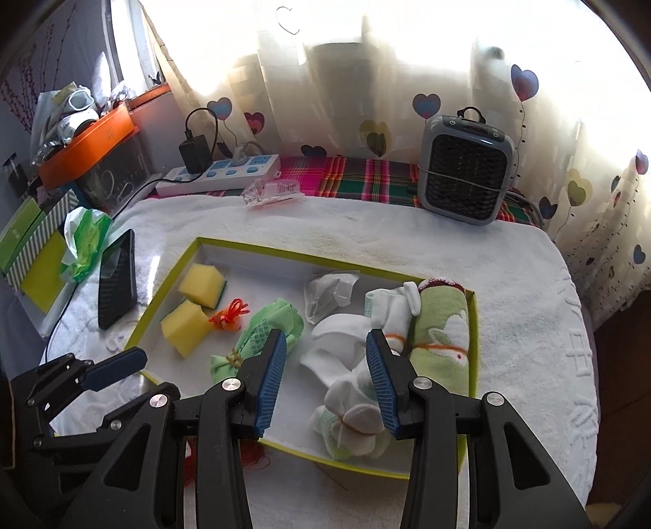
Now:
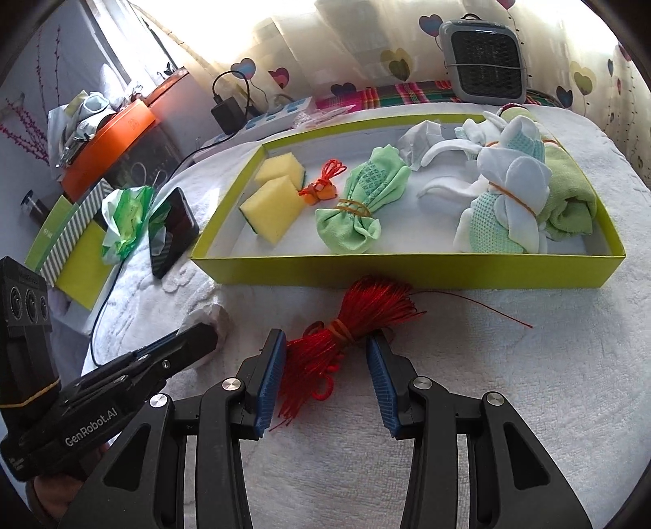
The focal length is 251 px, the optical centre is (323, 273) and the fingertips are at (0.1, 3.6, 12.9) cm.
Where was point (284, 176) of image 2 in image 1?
[198, 305]
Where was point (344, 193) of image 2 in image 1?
[238, 343]
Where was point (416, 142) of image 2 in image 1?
[323, 296]
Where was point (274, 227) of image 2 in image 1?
[185, 346]
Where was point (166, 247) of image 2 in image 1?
[111, 295]
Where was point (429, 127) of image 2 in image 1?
[339, 287]
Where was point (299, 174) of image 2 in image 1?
[217, 291]
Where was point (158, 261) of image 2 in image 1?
[105, 305]
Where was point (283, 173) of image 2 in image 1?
[198, 300]
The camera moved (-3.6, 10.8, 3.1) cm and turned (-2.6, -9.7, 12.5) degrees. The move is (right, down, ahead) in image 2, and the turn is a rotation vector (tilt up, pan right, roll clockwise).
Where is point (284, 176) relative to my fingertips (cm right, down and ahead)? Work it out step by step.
Match in image 1: (198, 305)
Lens distortion: too large to triangulate
Depth by eye ~ 17.3 cm
Right of the camera ~ -2.9 cm
Down from the camera ~ -7.1 cm
Offset = (right, down, depth) - fingertips = (-2.9, -7.1, 17.3) - (0.1, 3.6, 12.9) = (-3.0, -10.7, 4.4) cm
Would closing now pinch that exact spot? no
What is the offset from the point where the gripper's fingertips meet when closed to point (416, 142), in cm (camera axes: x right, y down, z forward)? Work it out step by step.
Match in image 1: (323, 296)
Lens distortion: too large to triangulate
Depth by eye ~ 16.6 cm
Right of the camera ~ 7.2 cm
Down from the camera ~ -10.1 cm
Offset = (right, down, depth) - fingertips = (7.2, -10.1, 16.6) - (0.1, 3.6, 12.9) = (7.1, -13.7, 3.7) cm
Would closing now pinch that exact spot? no
